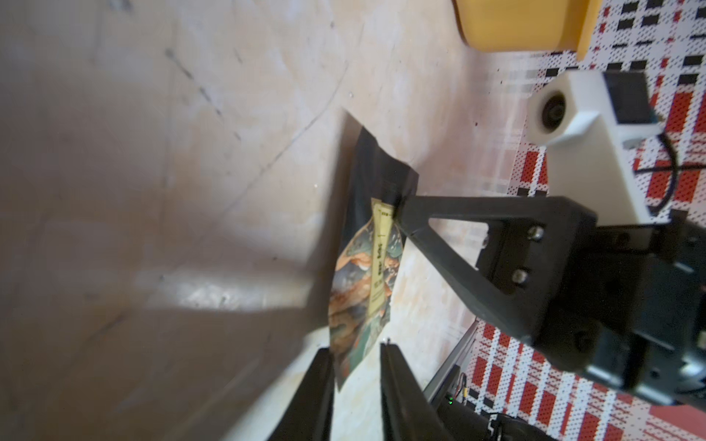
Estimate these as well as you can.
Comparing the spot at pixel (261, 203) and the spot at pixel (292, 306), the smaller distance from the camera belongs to the spot at pixel (261, 203).
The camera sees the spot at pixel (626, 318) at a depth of 9.2 centimetres.
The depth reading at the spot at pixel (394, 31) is 10.3 centimetres.
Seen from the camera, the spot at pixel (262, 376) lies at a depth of 8.8 centimetres.
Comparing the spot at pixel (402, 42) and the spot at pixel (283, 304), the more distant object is the spot at pixel (402, 42).
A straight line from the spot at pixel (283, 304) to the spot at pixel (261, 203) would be 3.8 centimetres long.
